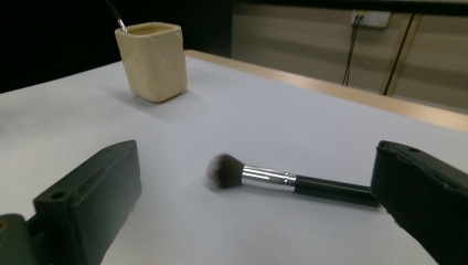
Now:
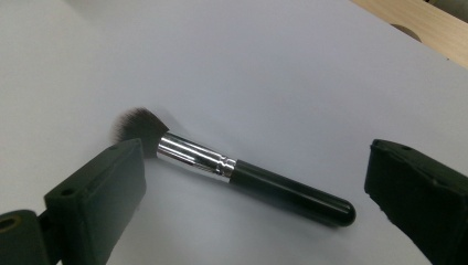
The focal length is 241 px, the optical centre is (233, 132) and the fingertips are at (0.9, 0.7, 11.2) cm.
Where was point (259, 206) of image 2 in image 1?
[319, 205]
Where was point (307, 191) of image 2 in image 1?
[352, 186]
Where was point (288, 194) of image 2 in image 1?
[338, 190]
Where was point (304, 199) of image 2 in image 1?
[350, 191]
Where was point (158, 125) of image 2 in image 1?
[238, 162]
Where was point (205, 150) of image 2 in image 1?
[274, 171]
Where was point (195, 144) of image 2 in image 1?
[266, 168]
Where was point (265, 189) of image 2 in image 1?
[320, 188]
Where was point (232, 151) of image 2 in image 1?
[292, 169]
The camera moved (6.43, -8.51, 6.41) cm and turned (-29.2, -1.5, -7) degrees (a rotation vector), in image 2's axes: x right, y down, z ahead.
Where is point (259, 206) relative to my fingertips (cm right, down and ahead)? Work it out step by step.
In image 1: (319, 205)
Lens distortion: small
Without the rotation = (319, 205) rotated by (29.2, 1.5, 7) degrees = (322, 90)
Shift in y = 90 - 206 = -116 px
Pixels from centre = 90 - 132 = -42 px
Depth = (focal length * move down - pixels from centre * move ahead) / shift = (241 * (-8.51) - (-42) * 6.41) / (-116) = (-2050.91 - (-269.22)) / (-116) = -1781.69 / (-116) = 15.4 cm
Right of the camera = (x - centre x) * depth / focal length = (259 - 233) * 15.4 / 241 = 1.7 cm
Down from the camera = (y - centre y) * depth / focal length = (206 - 132) * 15.4 / 241 = 4.7 cm
From the fingertips = (right, down, depth) - fingertips = (1.7, 4.7, 15.4) - (0.9, 0.7, 11.2) = (0.8, 4.0, 4.2) cm
Is that point where the fingertips would close? no
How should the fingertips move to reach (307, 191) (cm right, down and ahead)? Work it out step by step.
In image 1: (352, 186)
Lens distortion: small
Without the rotation = (352, 186) rotated by (29.2, 1.5, 7) degrees = (360, 76)
Shift in y = 76 - 191 = -115 px
Pixels from centre = 76 - 132 = -56 px
Depth = (focal length * move down - pixels from centre * move ahead) / shift = (241 * (-8.51) - (-56) * 6.41) / (-115) = (-2050.91 - (-358.96)) / (-115) = -1691.95 / (-115) = 14.7 cm
Right of the camera = (x - centre x) * depth / focal length = (307 - 233) * 14.7 / 241 = 4.5 cm
Down from the camera = (y - centre y) * depth / focal length = (191 - 132) * 14.7 / 241 = 3.6 cm
From the fingertips = (right, down, depth) - fingertips = (4.5, 3.6, 14.7) - (0.9, 0.7, 11.2) = (3.6, 2.9, 3.5) cm
Is that point where the fingertips would close? no
